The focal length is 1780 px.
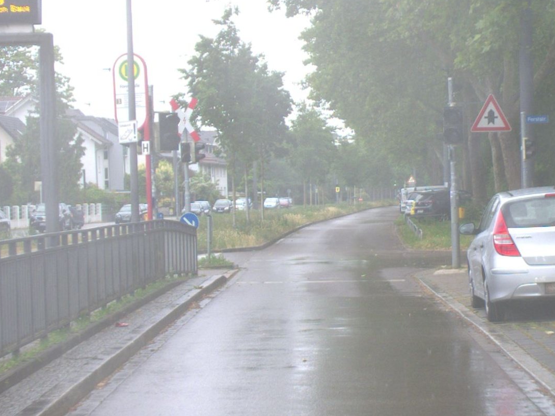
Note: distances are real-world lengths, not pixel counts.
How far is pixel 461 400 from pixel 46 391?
22.5m

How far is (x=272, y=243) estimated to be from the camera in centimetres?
5197

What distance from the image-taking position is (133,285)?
21.0 meters

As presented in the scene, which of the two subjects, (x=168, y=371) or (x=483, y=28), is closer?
(x=168, y=371)

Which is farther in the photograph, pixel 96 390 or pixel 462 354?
pixel 462 354

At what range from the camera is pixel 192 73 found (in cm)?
4954

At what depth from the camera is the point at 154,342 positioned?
58.1 feet

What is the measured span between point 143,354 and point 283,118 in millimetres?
44866

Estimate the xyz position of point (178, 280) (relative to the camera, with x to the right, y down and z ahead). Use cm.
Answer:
(-147, 108, 2652)

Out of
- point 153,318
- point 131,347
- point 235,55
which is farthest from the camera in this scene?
point 235,55

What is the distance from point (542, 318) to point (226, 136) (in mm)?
30651

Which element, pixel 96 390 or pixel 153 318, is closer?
pixel 96 390

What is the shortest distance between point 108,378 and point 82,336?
2443mm

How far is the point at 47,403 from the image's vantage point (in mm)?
12347

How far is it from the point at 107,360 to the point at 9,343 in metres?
2.55

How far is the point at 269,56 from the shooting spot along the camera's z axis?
185 ft

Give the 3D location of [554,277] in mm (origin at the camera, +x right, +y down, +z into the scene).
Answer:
(3004, 750, 19206)

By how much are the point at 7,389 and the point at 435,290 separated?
1691 centimetres

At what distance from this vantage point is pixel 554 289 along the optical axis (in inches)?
756

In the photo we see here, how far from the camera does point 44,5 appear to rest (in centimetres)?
1671

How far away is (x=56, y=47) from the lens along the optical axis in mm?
16716

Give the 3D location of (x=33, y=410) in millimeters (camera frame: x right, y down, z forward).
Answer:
(-1639, 1350, 11990)

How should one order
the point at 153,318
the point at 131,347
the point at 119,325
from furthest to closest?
the point at 153,318
the point at 119,325
the point at 131,347
